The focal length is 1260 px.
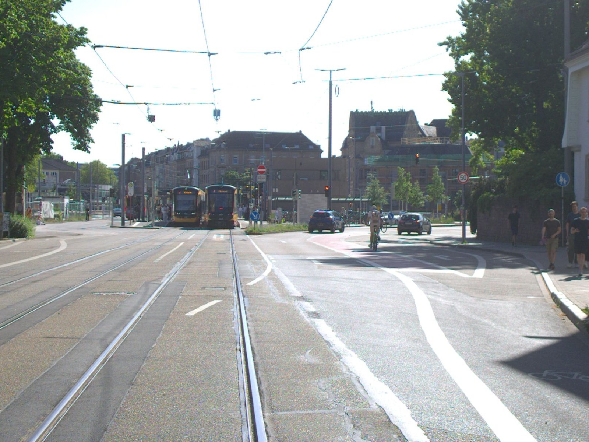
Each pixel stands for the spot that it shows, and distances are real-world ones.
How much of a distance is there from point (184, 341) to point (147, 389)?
12.2 feet

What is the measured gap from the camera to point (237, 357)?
511 inches

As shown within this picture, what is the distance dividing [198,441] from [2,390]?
9.17ft

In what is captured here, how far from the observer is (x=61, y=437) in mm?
8452

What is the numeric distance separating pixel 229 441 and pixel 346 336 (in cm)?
721

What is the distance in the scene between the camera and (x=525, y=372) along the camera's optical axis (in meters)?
12.6

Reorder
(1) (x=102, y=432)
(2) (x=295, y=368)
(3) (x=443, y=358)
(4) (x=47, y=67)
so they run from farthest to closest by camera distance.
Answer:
1. (4) (x=47, y=67)
2. (3) (x=443, y=358)
3. (2) (x=295, y=368)
4. (1) (x=102, y=432)

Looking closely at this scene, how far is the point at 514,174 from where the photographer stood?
70080mm

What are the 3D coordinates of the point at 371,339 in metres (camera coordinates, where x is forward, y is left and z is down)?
(15.29, -0.94, 1.43)

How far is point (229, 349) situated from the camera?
13750 mm

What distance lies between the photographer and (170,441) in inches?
327

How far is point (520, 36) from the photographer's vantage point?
6530 centimetres

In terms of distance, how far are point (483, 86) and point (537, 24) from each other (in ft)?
17.1

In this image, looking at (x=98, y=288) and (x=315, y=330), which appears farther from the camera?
(x=98, y=288)

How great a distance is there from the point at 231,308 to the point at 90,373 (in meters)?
7.38

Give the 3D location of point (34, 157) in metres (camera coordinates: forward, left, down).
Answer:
(65.93, 13.60, -3.29)

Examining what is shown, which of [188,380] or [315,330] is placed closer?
[188,380]

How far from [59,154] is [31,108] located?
13867 mm

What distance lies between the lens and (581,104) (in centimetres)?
5439

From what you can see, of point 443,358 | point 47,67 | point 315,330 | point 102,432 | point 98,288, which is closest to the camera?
point 102,432

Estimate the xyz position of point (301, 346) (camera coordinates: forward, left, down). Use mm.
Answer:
(14102, -82, 1397)

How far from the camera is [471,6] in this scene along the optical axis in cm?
7018
